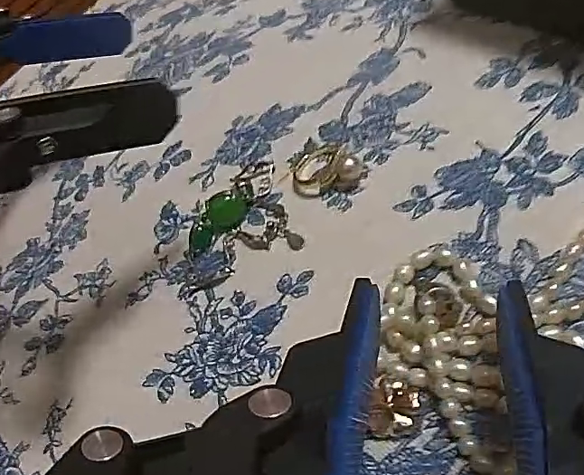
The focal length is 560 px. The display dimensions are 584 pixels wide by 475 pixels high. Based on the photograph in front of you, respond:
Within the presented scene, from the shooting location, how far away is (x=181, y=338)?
0.172m

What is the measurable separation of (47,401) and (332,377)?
13.2 centimetres

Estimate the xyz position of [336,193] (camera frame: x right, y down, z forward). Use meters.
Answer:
(0.015, -0.015, 0.183)

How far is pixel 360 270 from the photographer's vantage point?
161mm

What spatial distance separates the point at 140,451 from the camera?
8.5cm

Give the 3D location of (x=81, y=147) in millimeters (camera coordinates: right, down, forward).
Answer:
(-57, -21, 140)

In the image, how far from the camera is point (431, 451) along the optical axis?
0.407 feet

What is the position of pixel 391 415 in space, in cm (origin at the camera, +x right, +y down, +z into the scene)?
(2.2, 4.4, 13.1)

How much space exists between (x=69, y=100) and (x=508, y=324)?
120mm

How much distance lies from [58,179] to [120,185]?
0.155 ft

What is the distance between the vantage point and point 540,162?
0.519 ft

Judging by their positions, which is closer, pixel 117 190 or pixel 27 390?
pixel 27 390

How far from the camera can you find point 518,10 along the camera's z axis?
0.631ft

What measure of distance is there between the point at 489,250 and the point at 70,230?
0.557 ft

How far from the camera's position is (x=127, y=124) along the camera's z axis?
148 millimetres

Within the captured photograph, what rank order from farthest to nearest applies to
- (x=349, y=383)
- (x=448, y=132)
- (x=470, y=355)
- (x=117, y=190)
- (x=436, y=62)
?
(x=117, y=190)
(x=436, y=62)
(x=448, y=132)
(x=470, y=355)
(x=349, y=383)

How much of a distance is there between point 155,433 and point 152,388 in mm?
15

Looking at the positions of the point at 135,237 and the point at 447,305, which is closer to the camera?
the point at 447,305

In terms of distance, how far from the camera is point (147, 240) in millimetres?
204

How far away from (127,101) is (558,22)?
0.155 metres

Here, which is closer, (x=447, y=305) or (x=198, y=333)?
(x=447, y=305)

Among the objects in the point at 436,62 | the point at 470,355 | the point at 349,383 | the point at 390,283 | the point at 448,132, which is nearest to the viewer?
the point at 349,383

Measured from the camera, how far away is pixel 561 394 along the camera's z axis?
79 mm
